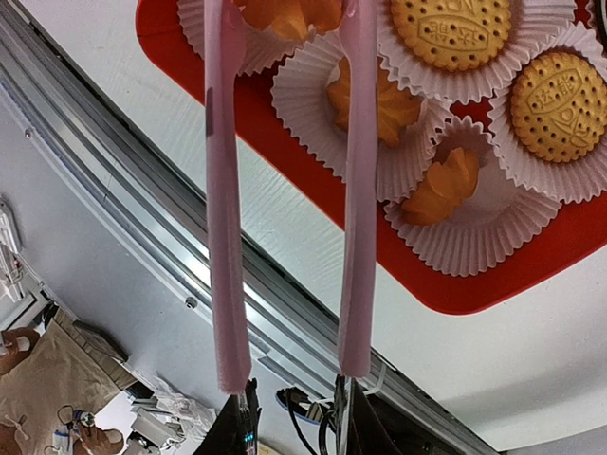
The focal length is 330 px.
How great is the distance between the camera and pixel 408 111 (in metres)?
0.13

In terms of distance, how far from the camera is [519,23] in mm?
85

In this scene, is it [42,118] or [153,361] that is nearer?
[42,118]

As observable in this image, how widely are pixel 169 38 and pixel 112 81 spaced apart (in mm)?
112

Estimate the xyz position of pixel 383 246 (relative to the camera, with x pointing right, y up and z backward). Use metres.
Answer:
(0.036, -0.008, -0.131)

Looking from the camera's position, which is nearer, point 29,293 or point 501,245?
point 501,245

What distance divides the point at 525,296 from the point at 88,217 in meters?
0.37

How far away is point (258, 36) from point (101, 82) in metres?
0.16

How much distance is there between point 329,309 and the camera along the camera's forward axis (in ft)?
0.81

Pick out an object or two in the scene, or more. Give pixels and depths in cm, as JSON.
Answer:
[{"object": "cookies", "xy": [452, 28], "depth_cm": 9.7}, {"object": "red tray", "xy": [555, 256], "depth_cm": 9.7}]

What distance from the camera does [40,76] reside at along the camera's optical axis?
0.20 metres

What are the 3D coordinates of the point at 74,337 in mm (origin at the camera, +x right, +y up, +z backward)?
(-579, -287, -681)

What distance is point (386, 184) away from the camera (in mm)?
138

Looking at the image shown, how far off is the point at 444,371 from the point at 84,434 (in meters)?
0.86

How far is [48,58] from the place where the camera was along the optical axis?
197 mm

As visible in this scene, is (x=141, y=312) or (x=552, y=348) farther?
(x=141, y=312)

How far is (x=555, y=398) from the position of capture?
20.8cm

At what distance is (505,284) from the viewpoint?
0.370 ft
